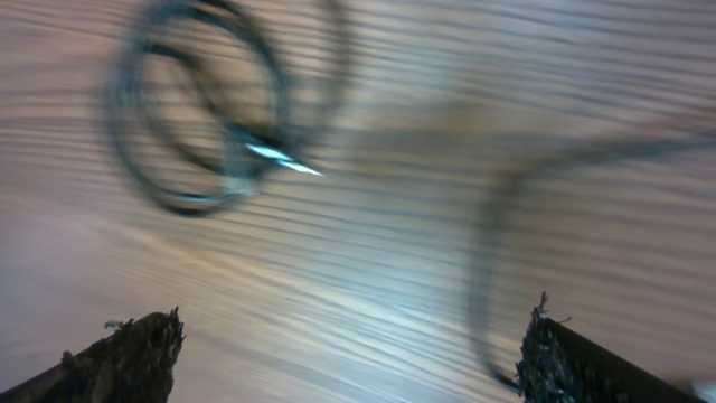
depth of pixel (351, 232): 20.2 cm
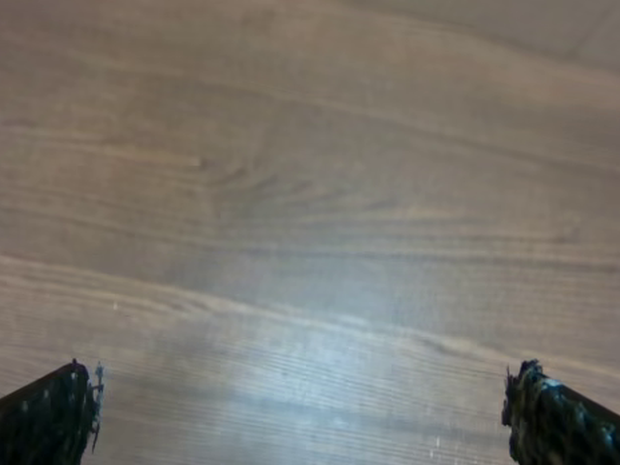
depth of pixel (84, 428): 9.2 cm
